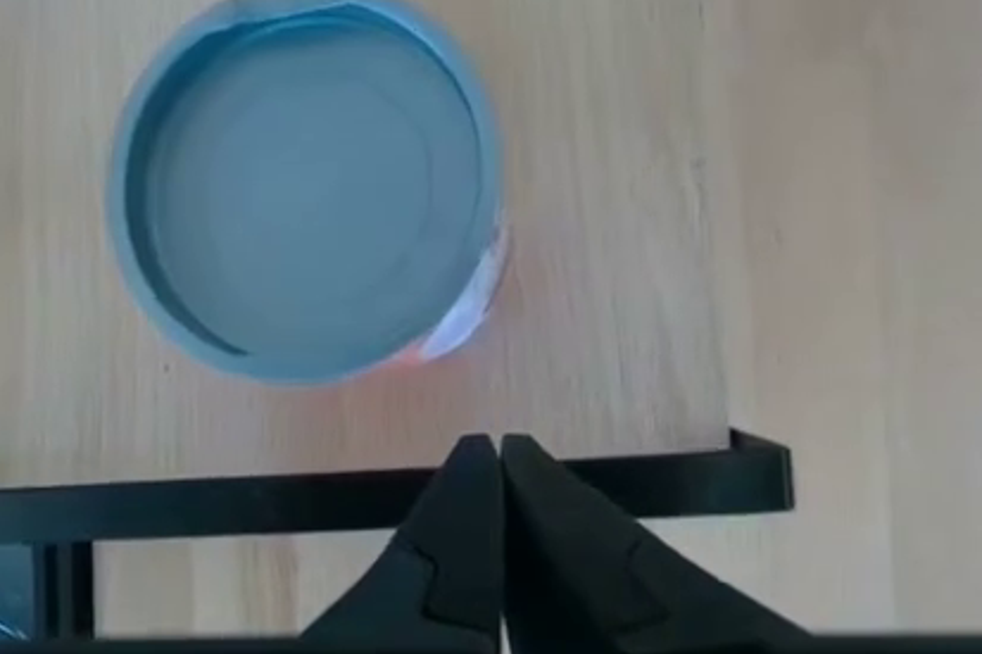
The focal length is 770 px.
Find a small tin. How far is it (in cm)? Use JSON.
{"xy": [305, 210], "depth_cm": 12.4}
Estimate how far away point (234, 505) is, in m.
0.15
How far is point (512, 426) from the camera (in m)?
0.17
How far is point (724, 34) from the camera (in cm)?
30.8
